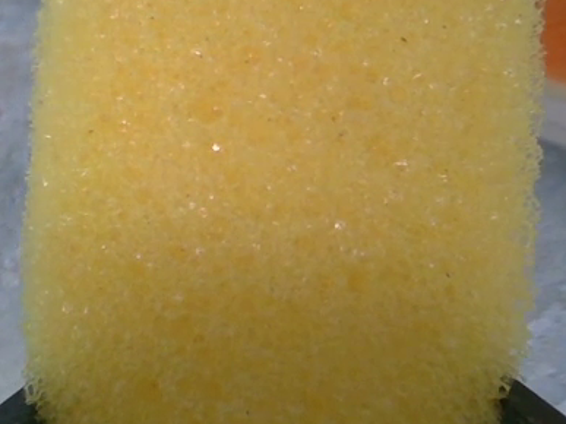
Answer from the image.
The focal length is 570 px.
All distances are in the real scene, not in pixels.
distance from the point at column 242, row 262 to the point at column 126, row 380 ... 2.2 cm
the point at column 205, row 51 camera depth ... 7.7 cm
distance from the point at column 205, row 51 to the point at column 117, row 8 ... 1.3 cm
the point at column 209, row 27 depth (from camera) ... 7.6 cm
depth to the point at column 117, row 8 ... 7.5 cm
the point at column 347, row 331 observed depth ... 8.0 cm
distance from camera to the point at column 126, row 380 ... 7.9 cm
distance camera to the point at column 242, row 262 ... 8.1 cm
